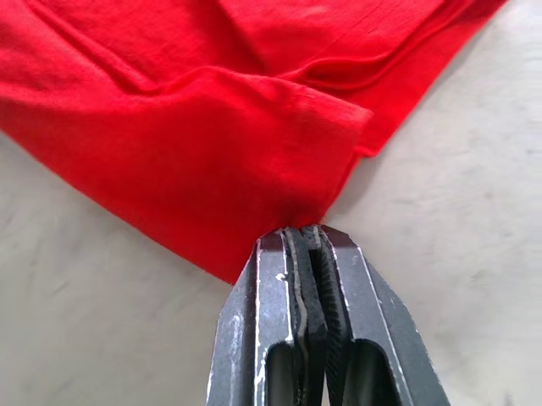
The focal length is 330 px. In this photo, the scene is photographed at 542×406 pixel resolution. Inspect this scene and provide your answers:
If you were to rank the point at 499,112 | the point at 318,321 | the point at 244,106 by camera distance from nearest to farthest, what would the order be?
the point at 318,321 < the point at 244,106 < the point at 499,112

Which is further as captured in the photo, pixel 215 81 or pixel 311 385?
pixel 215 81

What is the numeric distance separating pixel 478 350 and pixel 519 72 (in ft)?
0.342

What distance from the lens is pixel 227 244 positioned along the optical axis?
0.099m

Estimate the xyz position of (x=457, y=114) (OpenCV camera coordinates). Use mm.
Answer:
(69, -33, 122)

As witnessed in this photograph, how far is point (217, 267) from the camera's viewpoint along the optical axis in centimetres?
10.0

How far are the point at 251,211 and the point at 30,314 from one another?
0.070m

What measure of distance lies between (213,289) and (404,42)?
104 millimetres

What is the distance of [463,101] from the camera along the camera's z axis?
12.3 cm

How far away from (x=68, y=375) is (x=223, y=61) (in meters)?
0.104

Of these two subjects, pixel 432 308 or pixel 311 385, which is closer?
pixel 311 385

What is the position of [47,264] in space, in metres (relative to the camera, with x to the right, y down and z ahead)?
(-0.067, 0.019, 0.099)

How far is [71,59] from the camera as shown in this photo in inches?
3.96

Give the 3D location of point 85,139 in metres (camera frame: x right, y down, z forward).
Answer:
(-0.054, -0.018, 0.096)

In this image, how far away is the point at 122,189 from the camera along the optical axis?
0.097 m

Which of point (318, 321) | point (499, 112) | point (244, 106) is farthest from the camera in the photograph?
point (499, 112)

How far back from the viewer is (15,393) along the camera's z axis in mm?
88

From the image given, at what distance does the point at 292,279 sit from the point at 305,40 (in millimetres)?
77

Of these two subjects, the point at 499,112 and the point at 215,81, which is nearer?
the point at 215,81

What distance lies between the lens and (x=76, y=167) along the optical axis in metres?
0.097

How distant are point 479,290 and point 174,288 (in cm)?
9.6

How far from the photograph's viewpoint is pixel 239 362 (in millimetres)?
55

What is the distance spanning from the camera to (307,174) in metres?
0.094
